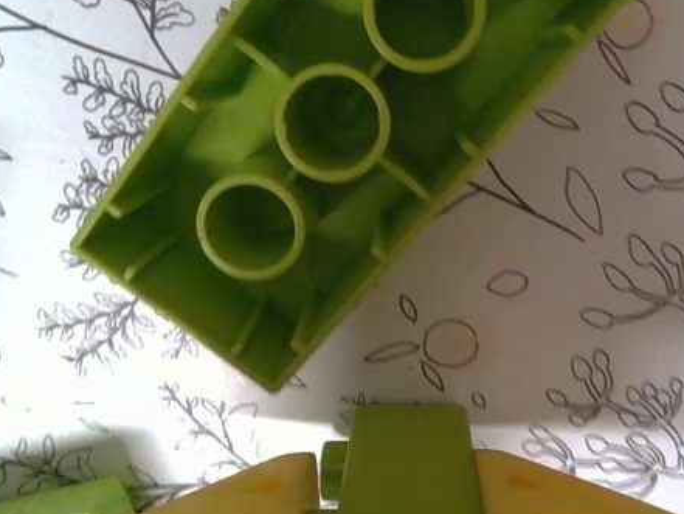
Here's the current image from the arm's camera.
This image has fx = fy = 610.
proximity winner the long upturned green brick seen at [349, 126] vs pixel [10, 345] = The long upturned green brick seen at [349, 126].
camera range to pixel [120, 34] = 0.089 m.
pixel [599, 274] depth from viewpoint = 0.093 m.
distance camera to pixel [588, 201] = 0.090 m.
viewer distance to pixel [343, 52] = 0.081 m.
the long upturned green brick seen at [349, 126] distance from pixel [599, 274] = 0.046 m.
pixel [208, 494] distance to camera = 0.079 m.
